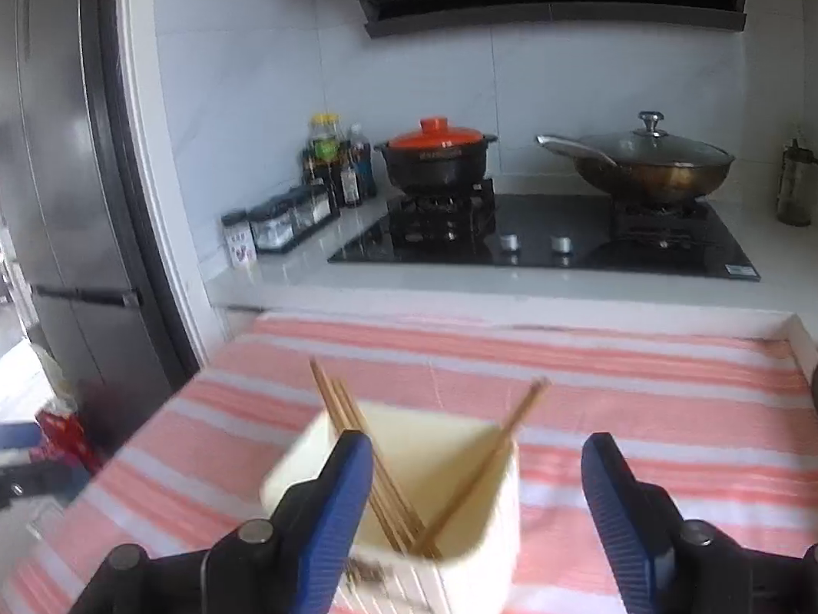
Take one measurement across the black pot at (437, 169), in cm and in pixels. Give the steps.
True size ≈ 19.7 cm
Opposite edges: (387, 170), (485, 162)
Size in the image = √((485 - 387)² + (170 - 162)²) = 98 px
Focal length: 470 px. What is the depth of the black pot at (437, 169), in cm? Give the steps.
Depth = focal length · true size / size in the image = 470 · 19.7 / 98 = 94.5 cm
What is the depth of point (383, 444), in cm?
37.3
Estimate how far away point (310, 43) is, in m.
1.06
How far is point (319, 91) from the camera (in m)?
1.15
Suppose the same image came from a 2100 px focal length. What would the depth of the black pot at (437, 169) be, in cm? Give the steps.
Depth = focal length · true size / size in the image = 2100 · 19.7 / 98 = 422.1 cm
